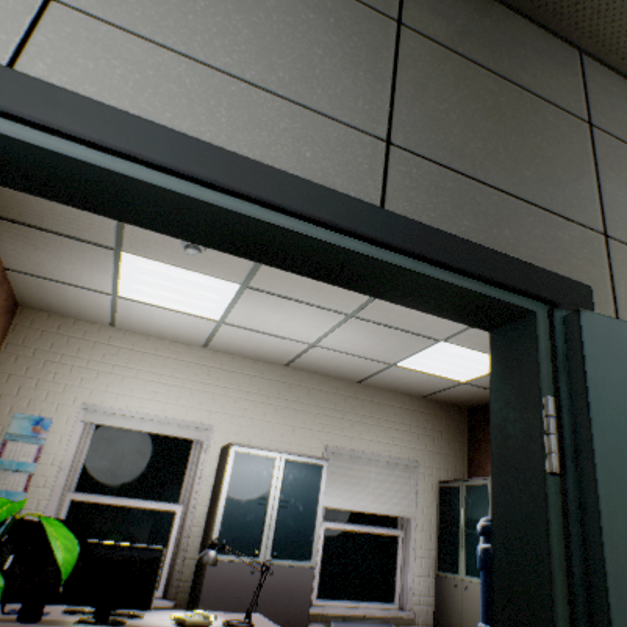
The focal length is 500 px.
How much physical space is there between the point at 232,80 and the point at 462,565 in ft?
19.4

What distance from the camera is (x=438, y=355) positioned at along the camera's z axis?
5.28 m

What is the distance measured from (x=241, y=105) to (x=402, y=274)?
0.56m

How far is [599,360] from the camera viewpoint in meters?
1.19

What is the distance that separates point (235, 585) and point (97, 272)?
3.15m

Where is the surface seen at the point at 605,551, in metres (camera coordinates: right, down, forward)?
(0.62, 0.50, 1.02)

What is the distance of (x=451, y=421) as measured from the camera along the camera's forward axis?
6.97m

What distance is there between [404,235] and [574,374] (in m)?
0.56

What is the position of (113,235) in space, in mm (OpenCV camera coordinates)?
(-1453, -587, 3856)

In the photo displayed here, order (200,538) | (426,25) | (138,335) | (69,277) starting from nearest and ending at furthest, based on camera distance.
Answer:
(426,25), (69,277), (200,538), (138,335)

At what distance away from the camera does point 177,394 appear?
19.1 feet

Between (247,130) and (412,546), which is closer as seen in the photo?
(247,130)

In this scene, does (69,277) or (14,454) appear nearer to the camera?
(69,277)

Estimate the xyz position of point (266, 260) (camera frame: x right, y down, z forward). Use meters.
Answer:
(-0.11, -0.14, 1.27)

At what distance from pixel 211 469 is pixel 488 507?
10.1 ft

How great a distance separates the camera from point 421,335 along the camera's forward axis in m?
4.86

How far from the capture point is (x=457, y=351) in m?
5.08

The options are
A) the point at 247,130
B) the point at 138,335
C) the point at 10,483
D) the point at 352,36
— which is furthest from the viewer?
the point at 138,335

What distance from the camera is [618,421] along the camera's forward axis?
1.14 meters

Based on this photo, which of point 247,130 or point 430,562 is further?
point 430,562

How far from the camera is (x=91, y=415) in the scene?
544 cm

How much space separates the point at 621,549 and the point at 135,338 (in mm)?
5517

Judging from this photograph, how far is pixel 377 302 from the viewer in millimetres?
4275
